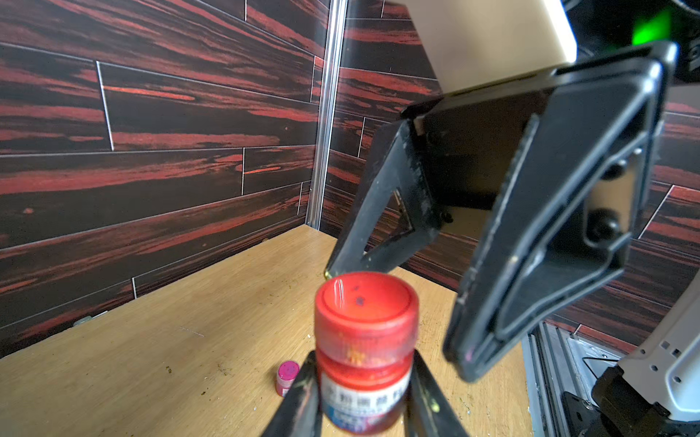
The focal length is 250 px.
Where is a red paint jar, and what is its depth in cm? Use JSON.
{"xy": [365, 316], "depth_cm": 6.9}
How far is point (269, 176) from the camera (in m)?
0.651
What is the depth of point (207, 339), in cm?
41.2
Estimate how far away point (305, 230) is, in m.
0.821
